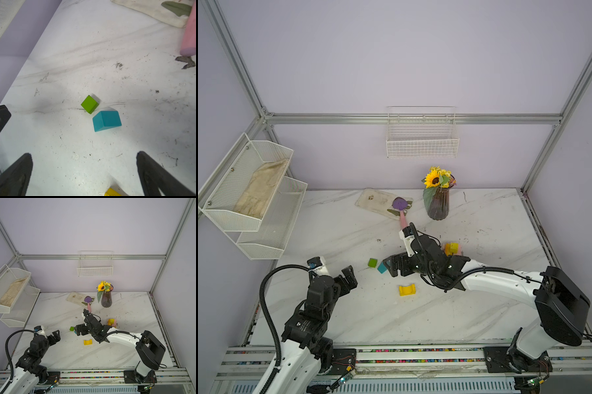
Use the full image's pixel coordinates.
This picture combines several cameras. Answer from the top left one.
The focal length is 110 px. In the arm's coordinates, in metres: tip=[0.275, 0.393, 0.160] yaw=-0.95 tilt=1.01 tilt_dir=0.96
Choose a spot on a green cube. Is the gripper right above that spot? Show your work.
Green cube: pixel (90, 104)
Going straight down, the gripper lands at: (116, 155)
Gap right in the image ≈ -0.042 m
Gap up in the image ≈ 0.095 m
Image right, in the arm's axes = (cos(yaw), sin(yaw)) = (cos(-0.95), sin(-0.95)) = (0.582, -0.813)
Image up, in the arm's axes = (-sin(yaw), cos(yaw)) = (0.813, 0.582)
Move = gap right × image right + gap up × image up = -0.042 × (0.582, -0.813) + 0.095 × (0.813, 0.582) = (0.053, 0.089) m
Target = tip + move = (0.275, 0.393) + (0.053, 0.089) = (0.328, 0.482) m
Distance to move = √(0.053² + 0.089²) = 0.104 m
Lined up (within 0.02 m)? 0.104 ≥ 0.02, so no
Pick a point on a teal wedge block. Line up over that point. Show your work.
Teal wedge block: pixel (107, 121)
Going straight down, the gripper lands at: (116, 155)
Gap right in the image ≈ -0.004 m
Gap up in the image ≈ 0.055 m
Image right, in the arm's axes = (cos(yaw), sin(yaw)) = (cos(-0.95), sin(-0.95)) = (0.582, -0.813)
Image up, in the arm's axes = (-sin(yaw), cos(yaw)) = (0.813, 0.582)
Move = gap right × image right + gap up × image up = -0.004 × (0.582, -0.813) + 0.055 × (0.813, 0.582) = (0.042, 0.035) m
Target = tip + move = (0.275, 0.393) + (0.042, 0.035) = (0.317, 0.428) m
Distance to move = √(0.042² + 0.035²) = 0.055 m
Lined up before moving (within 0.02 m)? 0.055 ≥ 0.02, so no
